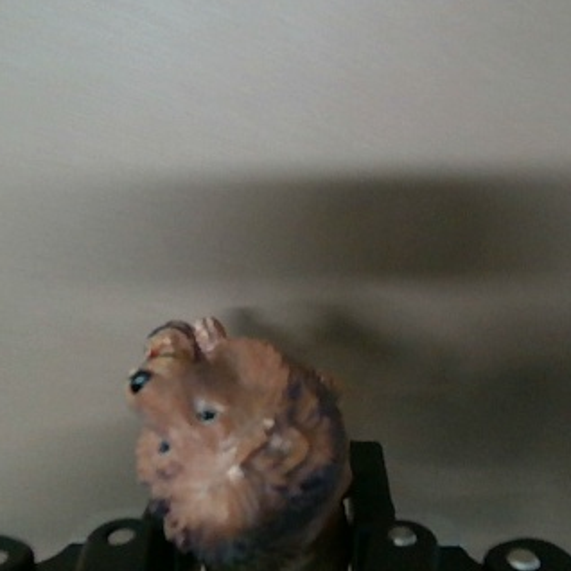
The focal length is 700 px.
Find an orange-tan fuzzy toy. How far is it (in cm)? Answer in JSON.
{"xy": [241, 446], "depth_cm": 11.3}
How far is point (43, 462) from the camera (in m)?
0.200
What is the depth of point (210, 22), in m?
0.178
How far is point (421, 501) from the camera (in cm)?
20.3
